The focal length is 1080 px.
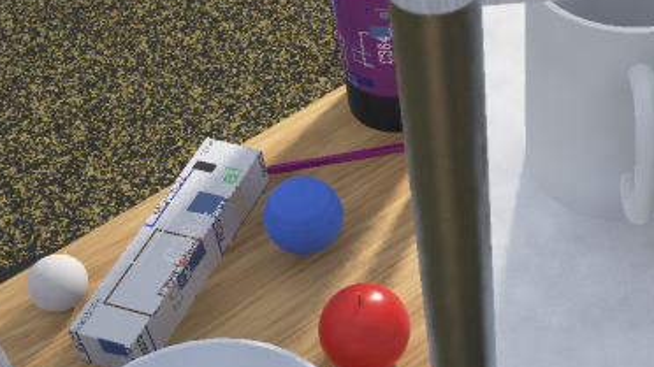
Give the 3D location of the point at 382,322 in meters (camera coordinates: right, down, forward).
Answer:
(0.035, 0.088, 0.694)

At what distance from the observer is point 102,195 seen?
212.8cm

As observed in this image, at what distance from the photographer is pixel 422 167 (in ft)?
0.746

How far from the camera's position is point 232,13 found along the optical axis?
8.112 feet

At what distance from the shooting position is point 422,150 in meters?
0.223

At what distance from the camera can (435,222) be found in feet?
0.782

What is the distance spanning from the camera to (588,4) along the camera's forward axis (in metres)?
0.481

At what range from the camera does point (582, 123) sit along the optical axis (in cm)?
43.4

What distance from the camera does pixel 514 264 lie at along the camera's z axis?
0.460 m

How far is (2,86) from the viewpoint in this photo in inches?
94.06
